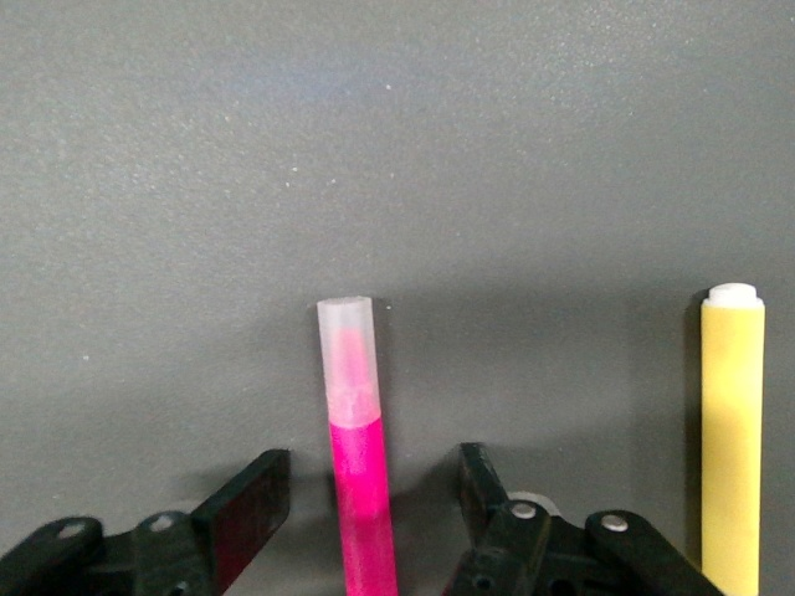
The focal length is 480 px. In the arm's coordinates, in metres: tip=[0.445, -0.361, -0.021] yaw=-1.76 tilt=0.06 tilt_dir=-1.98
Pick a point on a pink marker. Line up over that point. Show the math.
Pink marker: at (358, 461)
Where the gripper would land: (371, 485)
Gap right in the picture ≈ -0.004 m
Gap up in the picture ≈ 0.020 m
Picture right, in the arm's axes = (cos(yaw), sin(yaw)) = (cos(-1.76), sin(-1.76)) = (-0.188, -0.982)
Picture up, in the arm's axes = (-sin(yaw), cos(yaw)) = (0.982, -0.188)
Move = gap right × picture right + gap up × picture up = -0.004 × (-0.188, -0.982) + 0.020 × (0.982, -0.188) = (0.020, 0.000) m
Goal = tip + move = (0.445, -0.361) + (0.020, 0.000) = (0.465, -0.361) m
Distance to move = √(0.020² + 0.000²) = 0.02000 m
Lined up before moving (within 0.02 m)? 0.02000 ≥ 0.02, so no
